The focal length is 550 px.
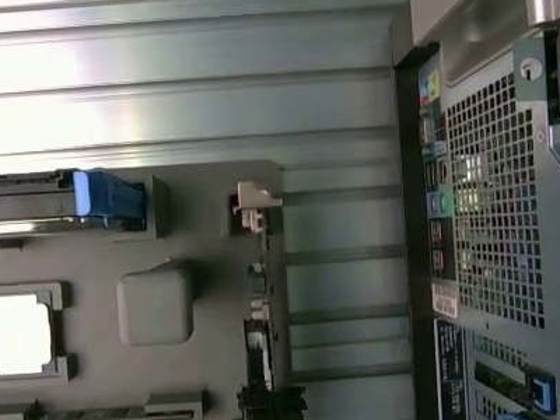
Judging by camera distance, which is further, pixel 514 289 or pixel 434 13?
pixel 434 13

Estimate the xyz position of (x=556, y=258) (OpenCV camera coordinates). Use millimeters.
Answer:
(108, 19, 222)

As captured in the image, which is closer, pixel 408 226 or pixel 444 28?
pixel 444 28

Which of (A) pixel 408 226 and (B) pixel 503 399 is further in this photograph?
(A) pixel 408 226

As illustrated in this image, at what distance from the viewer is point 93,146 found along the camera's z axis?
360mm

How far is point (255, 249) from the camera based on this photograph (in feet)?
1.183

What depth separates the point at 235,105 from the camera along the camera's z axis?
36.7 centimetres

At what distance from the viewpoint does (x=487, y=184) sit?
277mm

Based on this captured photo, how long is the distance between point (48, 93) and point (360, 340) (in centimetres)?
26.5

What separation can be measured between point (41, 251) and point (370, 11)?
0.871ft

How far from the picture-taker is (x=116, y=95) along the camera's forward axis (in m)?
0.362

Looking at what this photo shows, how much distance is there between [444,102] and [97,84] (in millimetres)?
218

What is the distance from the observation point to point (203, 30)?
36.7cm

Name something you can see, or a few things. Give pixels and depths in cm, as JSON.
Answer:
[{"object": "gpu", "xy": [256, 312], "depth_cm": 29.2}]

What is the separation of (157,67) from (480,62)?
0.650 feet

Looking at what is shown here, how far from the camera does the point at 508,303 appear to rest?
0.262 meters

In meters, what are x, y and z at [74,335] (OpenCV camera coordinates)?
(-0.134, 0.082, 0.346)

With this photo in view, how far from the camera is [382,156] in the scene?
0.372m
